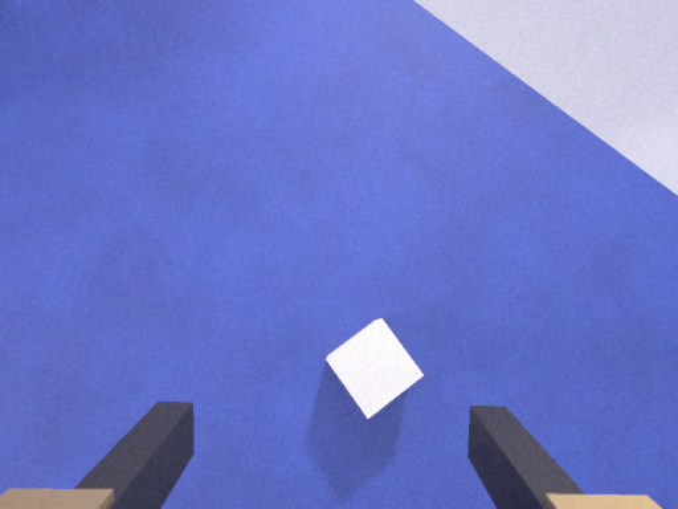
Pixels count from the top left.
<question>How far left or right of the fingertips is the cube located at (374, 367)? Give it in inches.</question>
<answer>0.7 in right</answer>
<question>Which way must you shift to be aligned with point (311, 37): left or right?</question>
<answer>Left</answer>
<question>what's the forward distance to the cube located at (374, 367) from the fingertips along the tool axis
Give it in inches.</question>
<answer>1.3 in</answer>
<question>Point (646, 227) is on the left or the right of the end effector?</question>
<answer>Right</answer>
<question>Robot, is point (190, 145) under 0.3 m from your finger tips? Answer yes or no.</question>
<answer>Yes</answer>
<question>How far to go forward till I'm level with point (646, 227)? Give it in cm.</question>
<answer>7.8 cm</answer>
